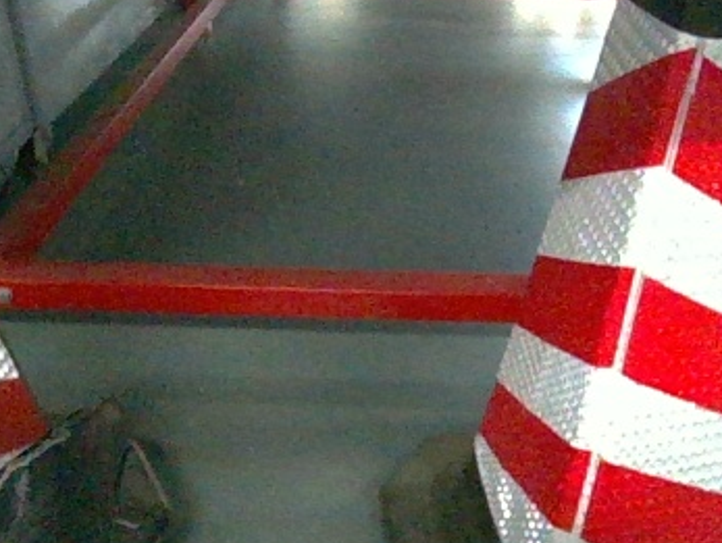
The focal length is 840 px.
Is the cone located at (681, 279) more distant from the camera than 110 centimetres?
Answer:
no
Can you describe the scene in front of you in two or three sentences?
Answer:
I see a smooth grey-green floor with red bars or borders running across it and along the left side. Large red and white reflective stripes fill the right side, and a smaller striped piece shows at the left edge. Some dark, blurry shapes are at the bottom, and bright light reflects off the floor at the top.
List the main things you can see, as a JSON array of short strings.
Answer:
["large red and white striped cone-like object", "partly visible red and white striped object", "red bars or borders", "grey-green floor", "dark blurry object at the lower left", "brownish blurry shape at the bottom"]
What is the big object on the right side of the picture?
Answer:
It is a tapered, cone-like object with red and white reflective stripes.
